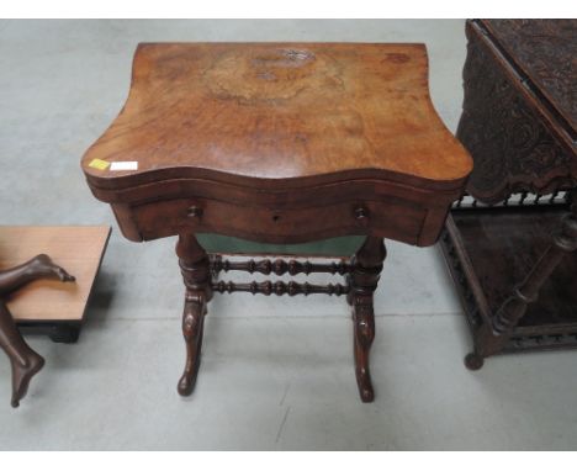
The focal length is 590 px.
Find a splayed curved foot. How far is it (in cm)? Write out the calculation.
Pixel: (192, 340)
Endpoints: (188, 395), (196, 294)
Span in pixels = sqrt((196 - 188)^2 + (395 - 294)^2) = 101 px
True span: about 22.0 cm
Distance = focal length * true span / span in pixels = 590 * 22.0 / 101 = 128.5 cm
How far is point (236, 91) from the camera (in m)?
0.99
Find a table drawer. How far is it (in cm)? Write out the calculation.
Pixel: (280, 221)
Endpoints: (120, 221), (423, 221)
Span in pixels = 423 - 120 = 303 px
True span: about 47.5 cm
Distance = focal length * true span / span in pixels = 590 * 47.5 / 303 = 92.5 cm
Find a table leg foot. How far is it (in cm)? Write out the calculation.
Pixel: (365, 308)
Endpoints: (361, 400), (368, 237)
Span in pixels = sqrt((368 - 361)^2 + (400 - 237)^2) = 163 px
True span: about 34.6 cm
Distance = focal length * true span / span in pixels = 590 * 34.6 / 163 = 125.2 cm
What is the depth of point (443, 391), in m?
1.31
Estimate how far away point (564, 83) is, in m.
1.02
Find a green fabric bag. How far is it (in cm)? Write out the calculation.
Pixel: (281, 248)
Endpoints: (200, 243), (359, 247)
Span in pixels = sqrt((359 - 200)^2 + (247 - 243)^2) = 159 px
True span: about 32.6 cm
Distance = focal length * true span / span in pixels = 590 * 32.6 / 159 = 121.0 cm
